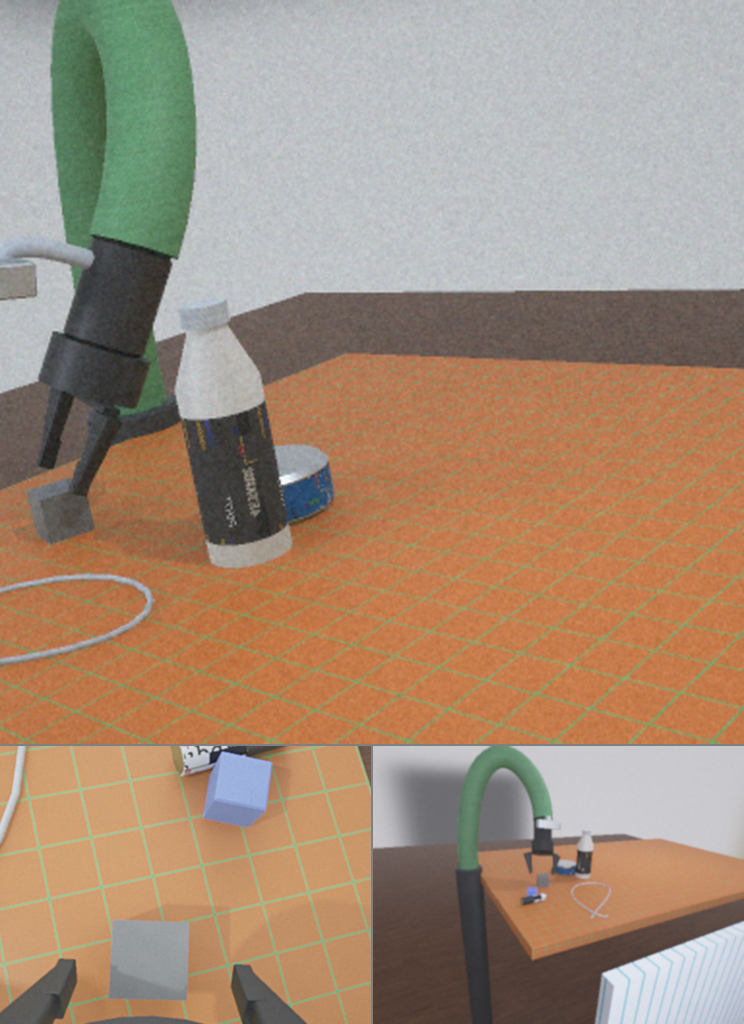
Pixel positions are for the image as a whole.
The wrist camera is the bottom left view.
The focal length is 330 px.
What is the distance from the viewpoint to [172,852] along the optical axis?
18.4 centimetres

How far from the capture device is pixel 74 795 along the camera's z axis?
179 millimetres

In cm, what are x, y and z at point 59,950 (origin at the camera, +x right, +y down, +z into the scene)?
(-6.6, 3.4, 16.4)

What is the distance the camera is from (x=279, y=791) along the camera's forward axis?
0.663 ft

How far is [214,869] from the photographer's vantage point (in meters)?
0.187

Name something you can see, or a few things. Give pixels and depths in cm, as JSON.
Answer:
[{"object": "cube", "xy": [149, 960], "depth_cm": 14.0}]

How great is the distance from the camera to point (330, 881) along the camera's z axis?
198mm

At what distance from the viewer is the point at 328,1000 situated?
186 mm

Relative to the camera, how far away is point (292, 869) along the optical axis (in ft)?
0.641

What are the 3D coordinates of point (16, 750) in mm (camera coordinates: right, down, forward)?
(-94, -75, 178)

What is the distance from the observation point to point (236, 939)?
0.183 m
